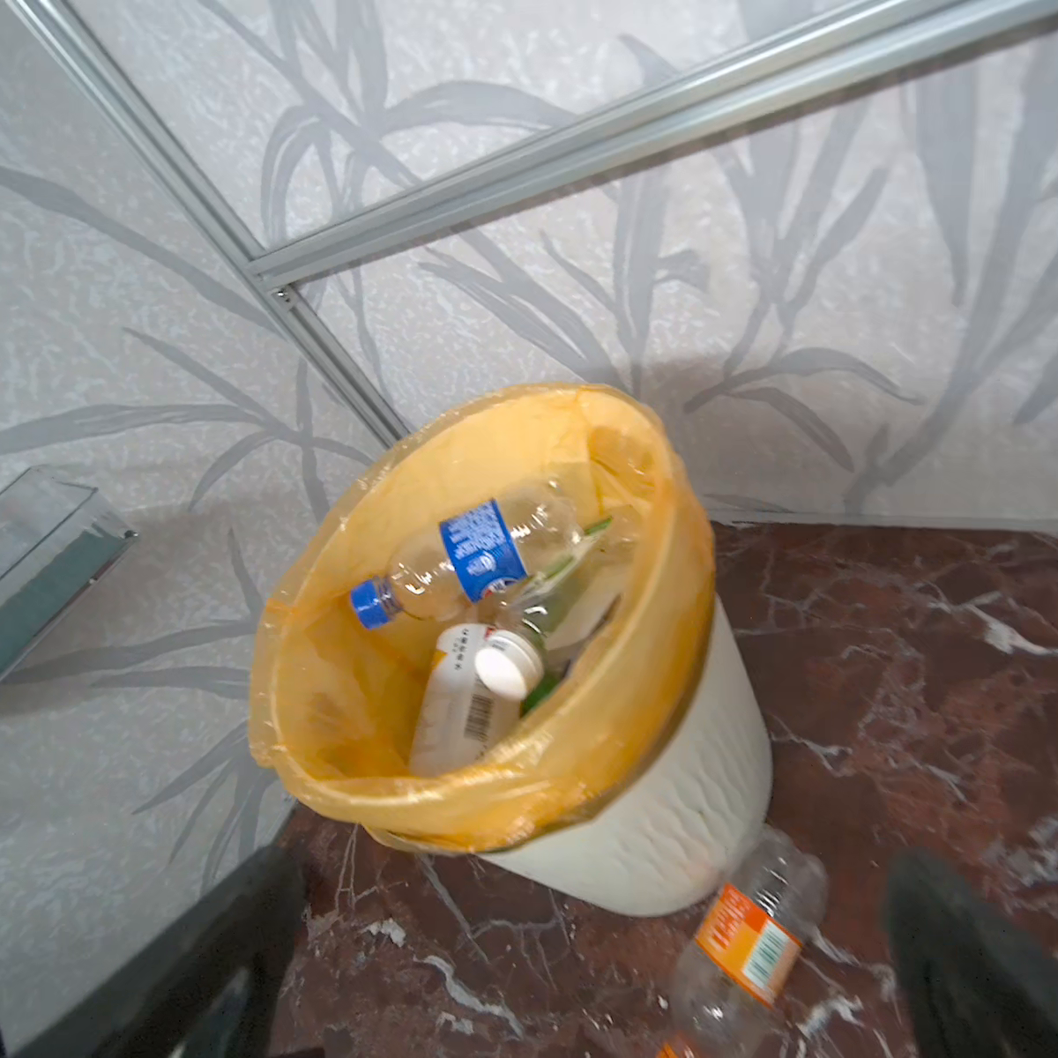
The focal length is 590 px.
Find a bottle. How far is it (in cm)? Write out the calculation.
Position in the image: (490, 545)
Endpoints: (359, 618), (571, 502)
Size in pixels = sqrt((571 - 359)^2 + (618 - 502)^2) = 242 px
True size: about 17.7 cm
Depth = focal length * true size / size in pixels = 590 * 17.7 / 242 = 43.2 cm
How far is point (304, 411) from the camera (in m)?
0.77
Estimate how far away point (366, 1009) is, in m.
0.52
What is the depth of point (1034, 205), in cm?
36.8
